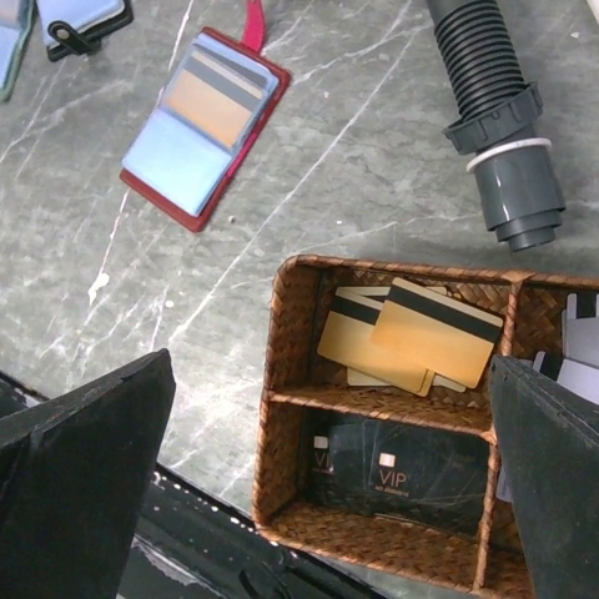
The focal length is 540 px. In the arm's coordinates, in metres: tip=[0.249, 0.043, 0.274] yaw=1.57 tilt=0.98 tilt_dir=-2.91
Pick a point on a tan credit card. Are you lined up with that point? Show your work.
Tan credit card: pixel (433, 330)
Going straight down, the gripper lands at: (461, 348)
Offset right in the image ≈ -0.020 m
Offset up in the image ≈ 0.013 m
Image right, in the arm's axes = (cos(yaw), sin(yaw)) = (cos(1.57), sin(1.57)) = (0.001, 1.000)
Image up, in the arm's axes = (-sin(yaw), cos(yaw)) = (-1.000, 0.001)
Move = offset right × image right + offset up × image up = -0.020 × (0.001, 1.000) + 0.013 × (-1.000, 0.001) = (-0.013, -0.020) m
New position = tip + move = (0.249, 0.043) + (-0.013, -0.020) = (0.236, 0.023) m
Length of the move = √((-0.013)² + (-0.020)²) = 0.024 m
Lined up (within 0.02 m)? 0.024 ≥ 0.02, so no
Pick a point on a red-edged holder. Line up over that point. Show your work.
Red-edged holder: pixel (194, 224)
Going straight down, the gripper lands at: (461, 348)
Offset right in the image ≈ -0.227 m
Offset up in the image ≈ 0.106 m
Image right, in the arm's axes = (cos(yaw), sin(yaw)) = (cos(1.57), sin(1.57)) = (0.001, 1.000)
Image up, in the arm's axes = (-sin(yaw), cos(yaw)) = (-1.000, 0.001)
Move = offset right × image right + offset up × image up = -0.227 × (0.001, 1.000) + 0.106 × (-1.000, 0.001) = (-0.106, -0.227) m
New position = tip + move = (0.249, 0.043) + (-0.106, -0.227) = (0.143, -0.184) m
Length of the move = √((-0.106)² + (-0.227)²) = 0.251 m
Lined up already (within 0.02 m)? 0.251 ≥ 0.02, so no
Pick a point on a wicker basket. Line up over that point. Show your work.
Wicker basket: pixel (429, 545)
Going straight down, the gripper lands at: (461, 348)
Offset right in the image ≈ -0.021 m
Offset up in the image ≈ -0.137 m
Image right, in the arm's axes = (cos(yaw), sin(yaw)) = (cos(1.57), sin(1.57)) = (0.001, 1.000)
Image up, in the arm's axes = (-sin(yaw), cos(yaw)) = (-1.000, 0.001)
Move = offset right × image right + offset up × image up = -0.021 × (0.001, 1.000) + (-0.137) × (-1.000, 0.001) = (0.137, -0.021) m
New position = tip + move = (0.249, 0.043) + (0.137, -0.021) = (0.386, 0.022) m
Length of the move = √(0.137² + (-0.021)²) = 0.139 m
Lined up already (within 0.02 m)? 0.139 ≥ 0.02, so no
